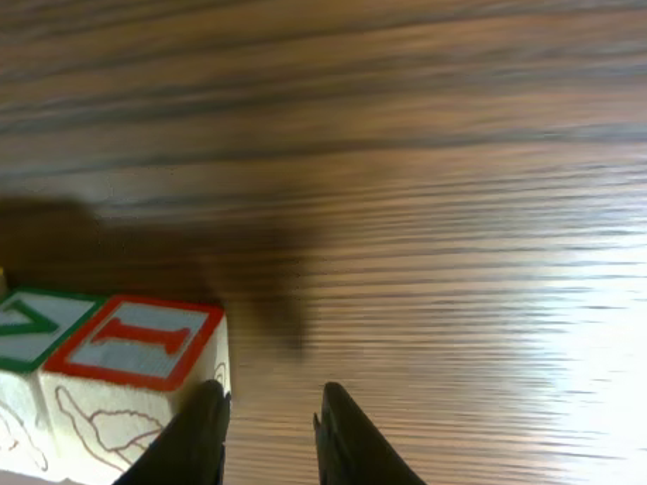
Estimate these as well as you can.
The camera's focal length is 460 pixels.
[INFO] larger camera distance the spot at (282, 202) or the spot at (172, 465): The spot at (282, 202)
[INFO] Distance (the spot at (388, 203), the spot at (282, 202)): 2.1 centimetres
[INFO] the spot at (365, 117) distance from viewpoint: 8.5 centimetres
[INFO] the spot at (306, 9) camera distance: 7.9 centimetres
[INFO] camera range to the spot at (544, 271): 9.3 centimetres
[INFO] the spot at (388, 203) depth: 9.1 centimetres
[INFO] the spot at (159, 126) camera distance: 9.0 centimetres
